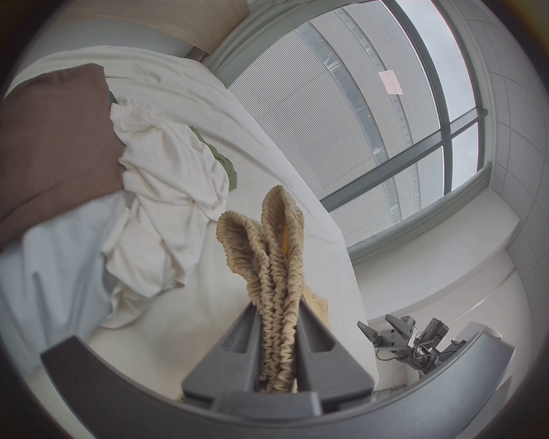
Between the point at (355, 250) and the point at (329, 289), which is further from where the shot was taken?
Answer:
The point at (355, 250).
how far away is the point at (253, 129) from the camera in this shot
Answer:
Around 69.2 cm.
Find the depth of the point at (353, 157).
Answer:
Around 118.0 cm.
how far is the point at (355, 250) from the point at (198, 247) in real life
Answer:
Around 183.0 cm.
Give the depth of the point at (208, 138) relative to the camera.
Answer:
Around 33.3 cm.
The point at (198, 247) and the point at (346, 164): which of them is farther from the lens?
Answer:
The point at (346, 164).
